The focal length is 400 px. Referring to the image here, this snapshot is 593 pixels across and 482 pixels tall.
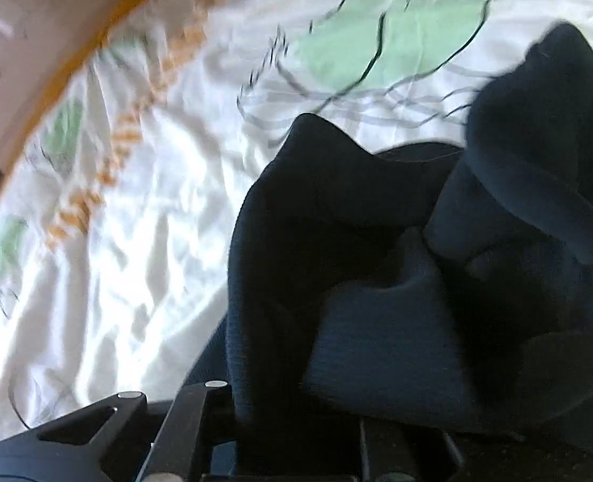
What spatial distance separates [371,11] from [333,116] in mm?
176

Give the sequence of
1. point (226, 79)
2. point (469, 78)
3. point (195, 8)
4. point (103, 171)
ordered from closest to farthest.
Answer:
point (469, 78) → point (226, 79) → point (103, 171) → point (195, 8)

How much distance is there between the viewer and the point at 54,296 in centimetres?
40.7

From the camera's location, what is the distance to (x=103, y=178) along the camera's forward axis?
552 millimetres

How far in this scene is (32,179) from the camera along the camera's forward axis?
60.6 centimetres

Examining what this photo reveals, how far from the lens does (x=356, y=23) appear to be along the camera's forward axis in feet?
1.26

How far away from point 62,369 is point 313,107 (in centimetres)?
34.8

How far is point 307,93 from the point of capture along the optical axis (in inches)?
13.91

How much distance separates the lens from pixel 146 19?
73.7 centimetres

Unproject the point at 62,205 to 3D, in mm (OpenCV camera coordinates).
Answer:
(-369, -63, 551)

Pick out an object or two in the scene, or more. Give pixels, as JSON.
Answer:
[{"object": "garment", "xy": [463, 273]}]

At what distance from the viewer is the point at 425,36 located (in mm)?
296

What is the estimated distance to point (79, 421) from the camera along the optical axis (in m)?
0.07

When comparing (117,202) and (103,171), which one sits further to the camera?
(103,171)

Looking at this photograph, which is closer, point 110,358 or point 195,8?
point 110,358

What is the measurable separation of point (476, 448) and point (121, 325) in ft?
1.10

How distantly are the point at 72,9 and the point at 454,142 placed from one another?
1.09 m

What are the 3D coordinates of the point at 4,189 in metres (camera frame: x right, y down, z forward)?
(-0.583, -0.118, 0.635)
